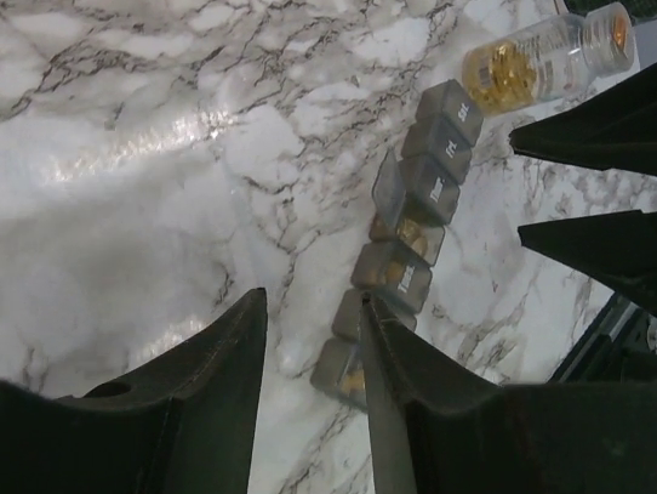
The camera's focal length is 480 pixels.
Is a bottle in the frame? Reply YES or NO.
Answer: YES
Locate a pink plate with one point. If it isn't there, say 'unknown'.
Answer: unknown
